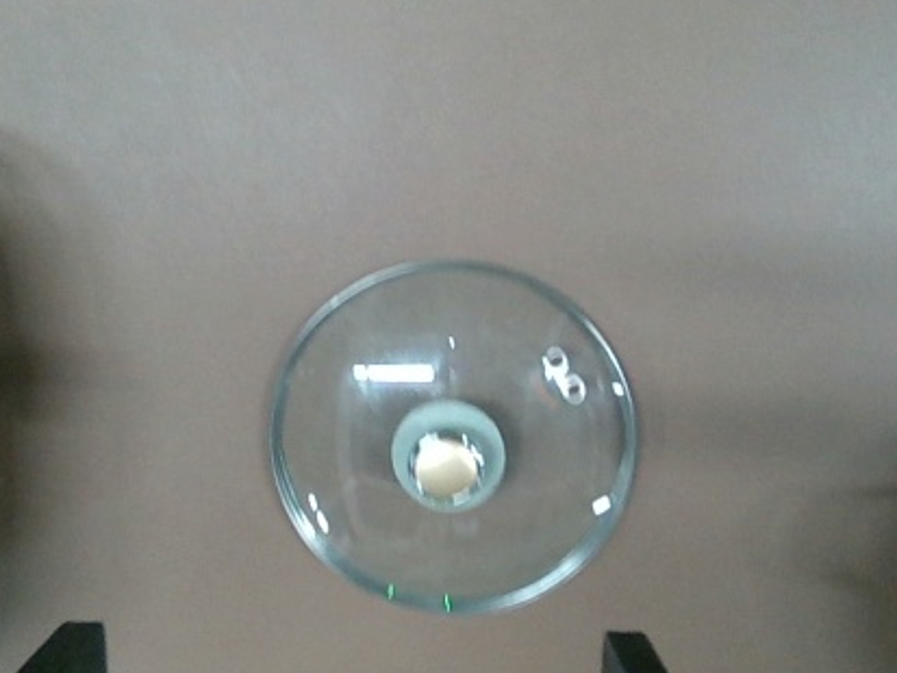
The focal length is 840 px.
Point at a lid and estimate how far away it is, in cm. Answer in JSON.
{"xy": [457, 435], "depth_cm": 52.2}
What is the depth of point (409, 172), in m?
0.527
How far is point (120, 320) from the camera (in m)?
0.561
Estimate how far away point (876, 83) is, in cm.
49.4
